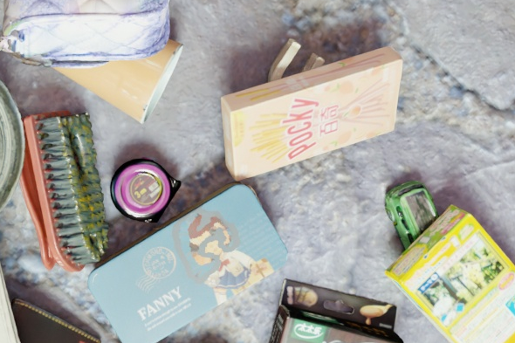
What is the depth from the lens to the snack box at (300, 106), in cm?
70.0
